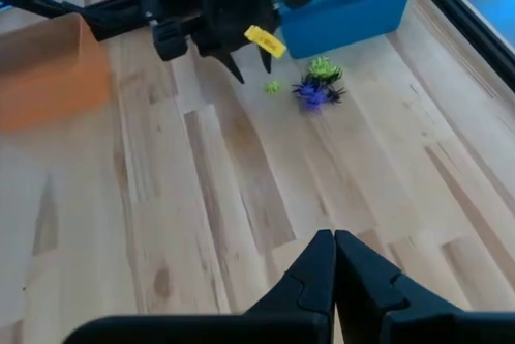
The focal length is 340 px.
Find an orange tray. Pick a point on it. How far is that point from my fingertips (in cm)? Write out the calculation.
Where the fingertips would meet: pixel (338, 243), depth ≈ 10.9 cm
Orange tray: pixel (37, 66), depth ≈ 51.0 cm
Ahead = object depth - fingertip depth = 51.0 - 10.9 = 40.1 cm
Right of the fingertips ≈ -42.3 cm
Down from the fingertips ≈ -20.2 cm
Total distance = √(ahead² + right² + down²) = √(40.1² + (-42.3)² + (-20.2)²) = 61.7 cm
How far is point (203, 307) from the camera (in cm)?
34.5
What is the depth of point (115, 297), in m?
0.359
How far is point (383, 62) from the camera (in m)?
0.466
